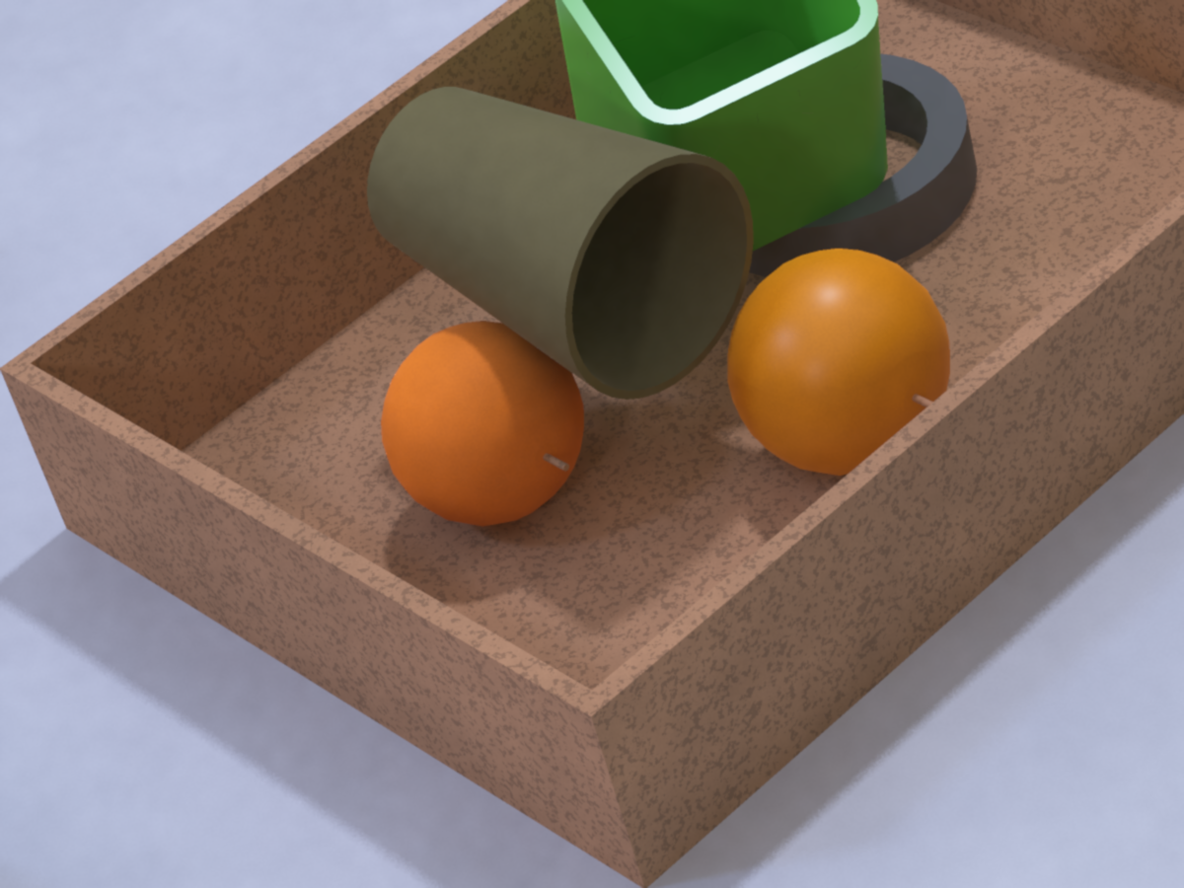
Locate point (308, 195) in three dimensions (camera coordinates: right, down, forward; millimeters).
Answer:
(-102, -89, 1356)

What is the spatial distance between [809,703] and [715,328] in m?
0.15

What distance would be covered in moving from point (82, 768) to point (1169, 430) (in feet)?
1.23

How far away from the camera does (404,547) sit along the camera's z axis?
1291 mm

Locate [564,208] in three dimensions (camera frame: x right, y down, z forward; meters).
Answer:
(-0.009, -0.075, 1.209)

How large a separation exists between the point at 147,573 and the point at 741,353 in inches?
8.95

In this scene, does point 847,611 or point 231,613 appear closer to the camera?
point 847,611

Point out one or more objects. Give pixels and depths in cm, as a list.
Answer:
- bin [758, 125]: 127.8 cm

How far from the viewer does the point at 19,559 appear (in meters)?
1.34

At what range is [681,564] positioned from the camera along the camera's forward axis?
1.25 m

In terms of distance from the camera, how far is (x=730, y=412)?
1.31 meters

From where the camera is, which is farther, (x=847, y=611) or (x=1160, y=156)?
(x=1160, y=156)

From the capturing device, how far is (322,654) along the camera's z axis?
4.043ft

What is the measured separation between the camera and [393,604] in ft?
3.81

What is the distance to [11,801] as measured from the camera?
1.24m

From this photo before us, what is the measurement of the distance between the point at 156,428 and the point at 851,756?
0.31 m

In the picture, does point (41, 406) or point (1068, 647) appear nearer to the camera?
point (1068, 647)

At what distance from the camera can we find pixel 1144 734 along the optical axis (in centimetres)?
115.2
